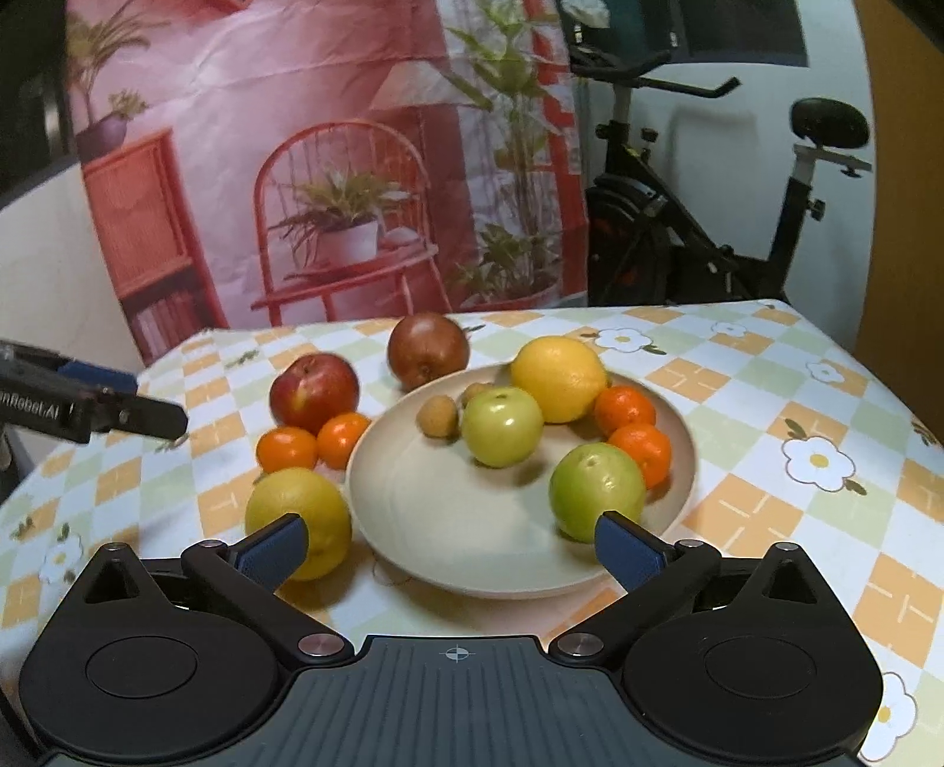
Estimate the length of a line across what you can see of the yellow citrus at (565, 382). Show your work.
Physical span ≈ 5.7 cm
Edge pixels: (530, 342), (590, 410)
Apparent span = √((590 - 530)² + (410 - 342)²) = 91 px
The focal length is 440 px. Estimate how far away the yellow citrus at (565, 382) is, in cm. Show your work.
Distance from the camera = focal length × physical span / apparent span = 440 × 5.7 / 91 = 27.6 cm
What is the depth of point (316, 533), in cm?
18.9
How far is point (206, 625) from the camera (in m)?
0.055
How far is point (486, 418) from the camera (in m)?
0.240
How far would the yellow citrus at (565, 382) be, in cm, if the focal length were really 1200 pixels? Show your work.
Distance from the camera = focal length × physical span / apparent span = 1200 × 5.7 / 91 = 75.2 cm
